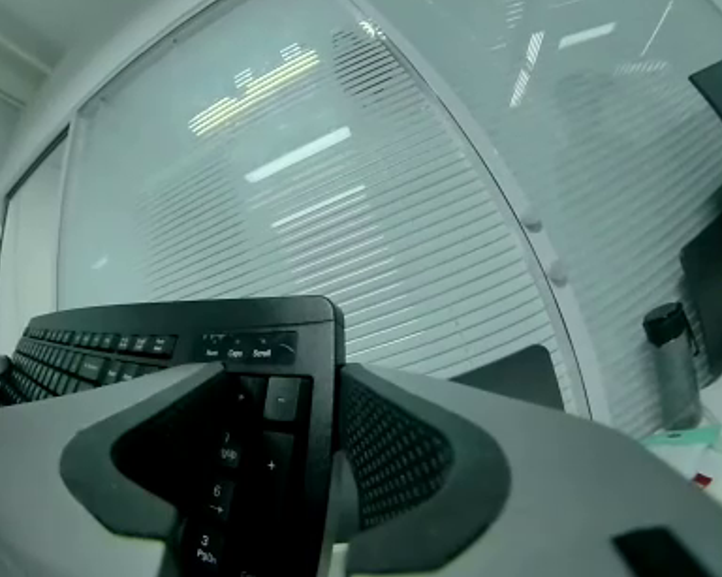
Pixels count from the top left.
1. i need the depth for the surface at 450,66
(in m) Number only.
0.459
2. In this picture, how far from the camera is the surface at 62,34 in m? Number only.
0.667
3. How far apart, point to point, are the surface at 525,51 and the surface at 450,66 in m? Number only.
0.170
4. distance from camera to the surface at 525,51 in m? Number only.
0.435
